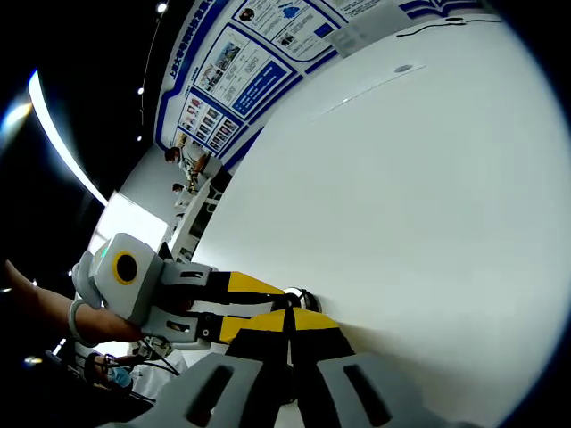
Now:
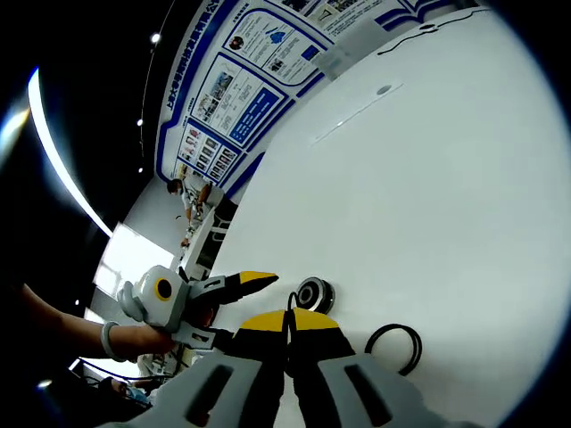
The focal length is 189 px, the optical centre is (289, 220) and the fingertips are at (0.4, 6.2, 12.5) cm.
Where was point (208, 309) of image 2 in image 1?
[185, 301]
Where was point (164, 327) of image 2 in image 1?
[127, 320]
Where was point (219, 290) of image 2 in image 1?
[199, 287]
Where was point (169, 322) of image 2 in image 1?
[132, 314]
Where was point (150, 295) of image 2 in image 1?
[107, 276]
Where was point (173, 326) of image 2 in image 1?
[138, 319]
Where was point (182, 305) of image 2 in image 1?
[150, 291]
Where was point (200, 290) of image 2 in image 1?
[175, 277]
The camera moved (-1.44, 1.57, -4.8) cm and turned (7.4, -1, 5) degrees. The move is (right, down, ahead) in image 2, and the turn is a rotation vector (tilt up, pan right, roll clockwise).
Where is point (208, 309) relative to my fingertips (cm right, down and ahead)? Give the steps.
Match in image 1: (185, 301)
Lens distortion: too large to triangulate
Depth ≈ 22.3 cm
Right of the camera ≈ -11.1 cm
Down from the camera ≈ 12.4 cm
From the fingertips = (right, down, depth) − fingertips = (-11.1, 12.4, 22.3) − (0.4, 6.2, 12.5) = (-11.5, 6.2, 9.8) cm
Between the fingers? no
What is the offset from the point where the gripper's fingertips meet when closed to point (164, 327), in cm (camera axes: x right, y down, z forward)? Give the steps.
Match in image 1: (127, 320)
Lens distortion: too large to triangulate
Depth ≈ 16.1 cm
Right of the camera ≈ -14.8 cm
Down from the camera ≈ 12.7 cm
From the fingertips = (right, down, depth) − fingertips = (-14.8, 12.7, 16.1) − (0.4, 6.2, 12.5) = (-15.2, 6.5, 3.6) cm
Between the fingers? no
